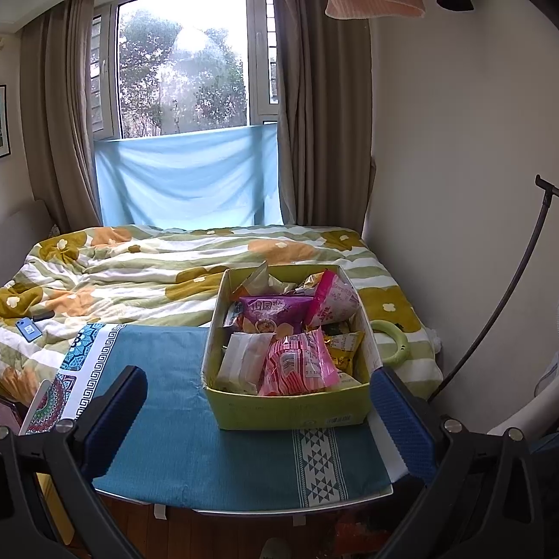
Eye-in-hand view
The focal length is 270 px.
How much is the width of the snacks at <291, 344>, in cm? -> 9.1
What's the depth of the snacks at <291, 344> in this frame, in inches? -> 13.5
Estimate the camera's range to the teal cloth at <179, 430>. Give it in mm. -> 380
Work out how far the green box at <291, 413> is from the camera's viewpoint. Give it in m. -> 0.333
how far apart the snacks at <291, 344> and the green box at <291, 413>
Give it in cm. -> 9.7
